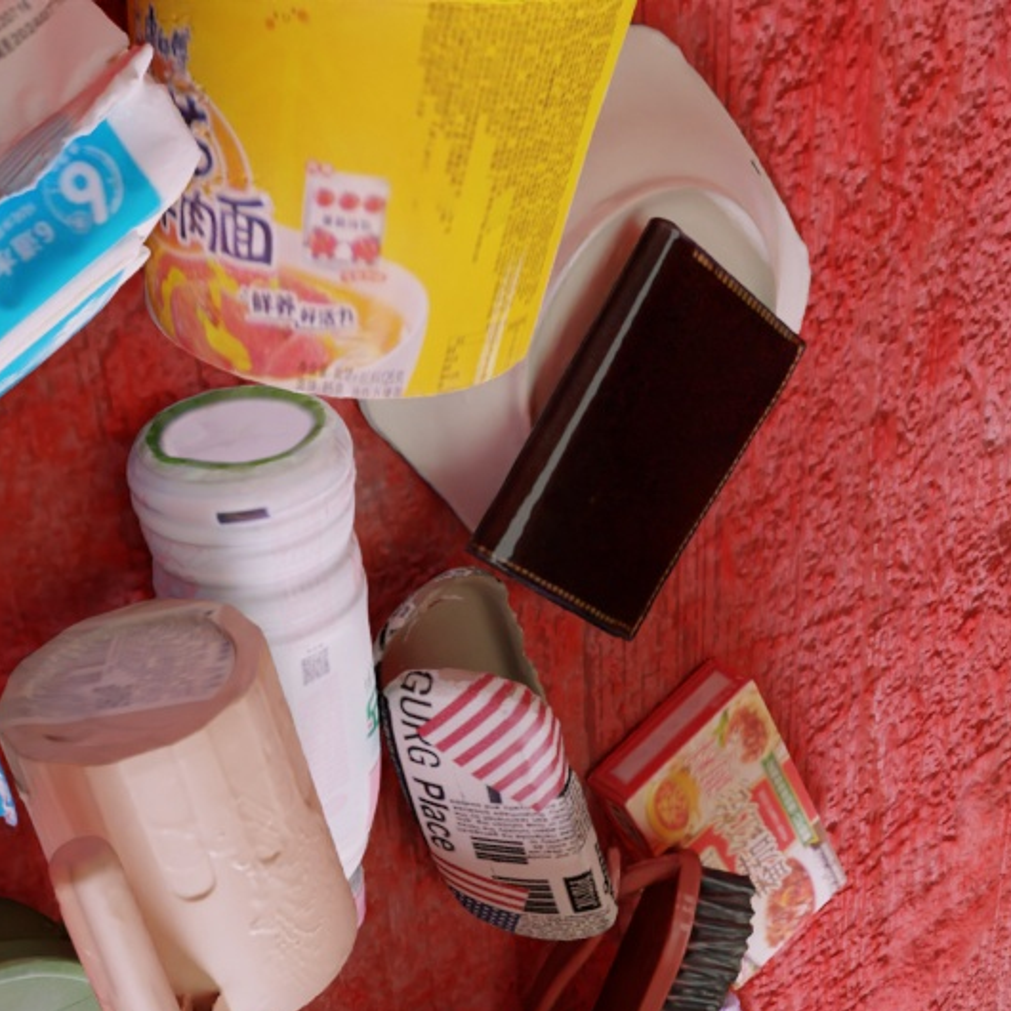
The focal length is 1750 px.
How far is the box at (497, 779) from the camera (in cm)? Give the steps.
Endpoints: (429, 580), (559, 942)
Real size ~ 13.7 cm
Apparent size = sqrt((559 - 429)**2 + (942 - 580)**2) = 385 px
Distance = focal length * real size / apparent size = 1750 * 13.7 / 385 = 62.3 cm
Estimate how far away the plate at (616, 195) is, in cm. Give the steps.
Endpoints: (741, 130), (459, 521)
Real size ~ 16.5 cm
Apparent size = sqrt((741 - 459)**2 + (521 - 130)**2) = 482 px
Distance = focal length * real size / apparent size = 1750 * 16.5 / 482 = 59.9 cm
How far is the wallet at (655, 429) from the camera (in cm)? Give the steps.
Endpoints: (733, 276), (546, 597)
Real size ~ 12.5 cm
Apparent size = sqrt((733 - 546)**2 + (597 - 276)**2) = 371 px
Distance = focal length * real size / apparent size = 1750 * 12.5 / 371 = 59.0 cm
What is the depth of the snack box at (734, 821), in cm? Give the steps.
Endpoints: (651, 713), (809, 921)
Real size ~ 11.2 cm
Apparent size = sqrt((809 - 651)**2 + (921 - 713)**2) = 261 px
Distance = focal length * real size / apparent size = 1750 * 11.2 / 261 = 75.1 cm
